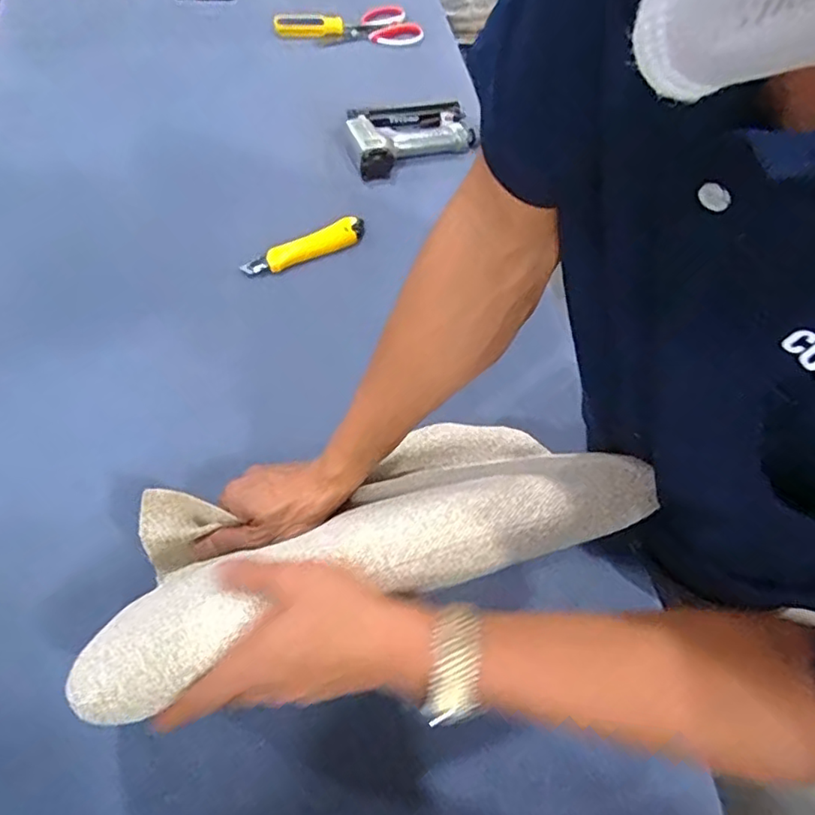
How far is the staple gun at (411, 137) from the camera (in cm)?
87.3
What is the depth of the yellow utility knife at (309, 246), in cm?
74.7
